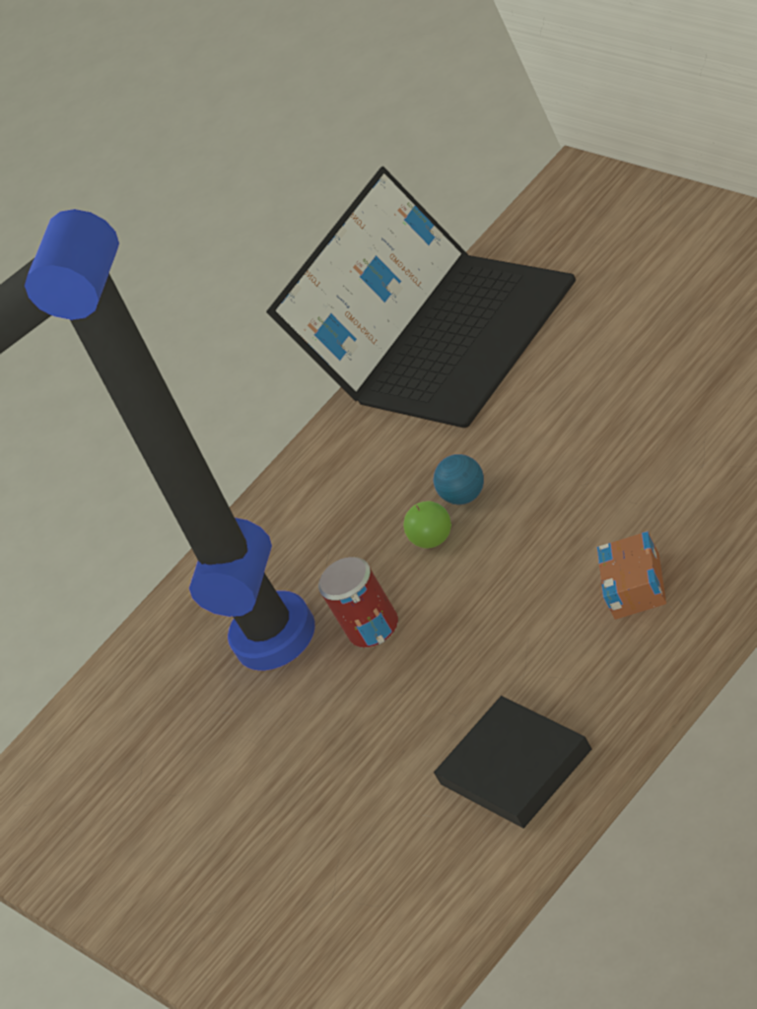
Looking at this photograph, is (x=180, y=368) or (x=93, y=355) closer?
(x=93, y=355)

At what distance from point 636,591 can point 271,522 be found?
651 millimetres

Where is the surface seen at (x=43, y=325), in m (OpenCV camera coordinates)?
(-0.714, -0.382, 6.209)

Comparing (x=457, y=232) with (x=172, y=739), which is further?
(x=457, y=232)

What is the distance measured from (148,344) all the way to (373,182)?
1.778 metres

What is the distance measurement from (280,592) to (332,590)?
0.169 meters

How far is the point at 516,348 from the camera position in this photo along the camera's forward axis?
418.8 cm

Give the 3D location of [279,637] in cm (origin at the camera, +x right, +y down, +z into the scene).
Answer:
(-13.4, 17.9, 393.7)

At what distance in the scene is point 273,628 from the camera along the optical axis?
3.932 m

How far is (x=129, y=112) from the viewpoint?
21.792 ft

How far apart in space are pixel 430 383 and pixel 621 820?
0.880 metres

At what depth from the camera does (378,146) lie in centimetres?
617.6

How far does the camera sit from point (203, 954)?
3.651 m

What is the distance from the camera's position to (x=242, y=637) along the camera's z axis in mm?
3965

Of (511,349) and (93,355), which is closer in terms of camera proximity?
(93,355)

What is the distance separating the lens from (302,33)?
21.611 ft

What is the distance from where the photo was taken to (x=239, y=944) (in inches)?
143.28
